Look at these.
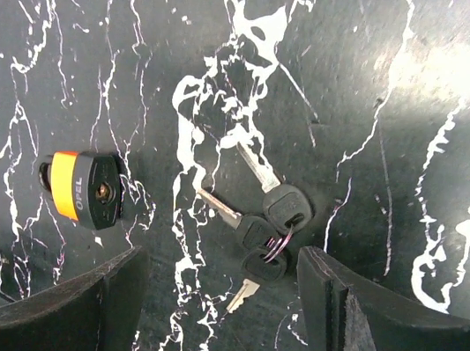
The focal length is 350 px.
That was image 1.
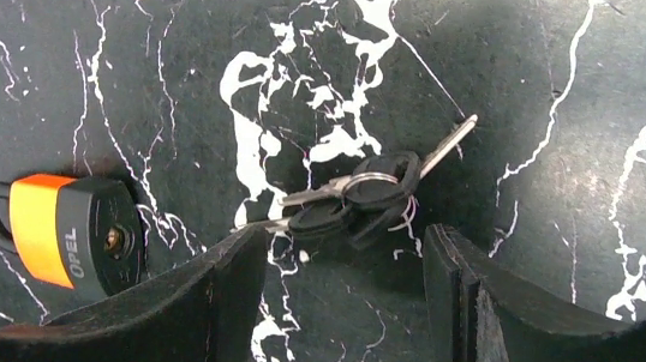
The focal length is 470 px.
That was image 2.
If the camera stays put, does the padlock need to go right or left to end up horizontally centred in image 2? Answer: right
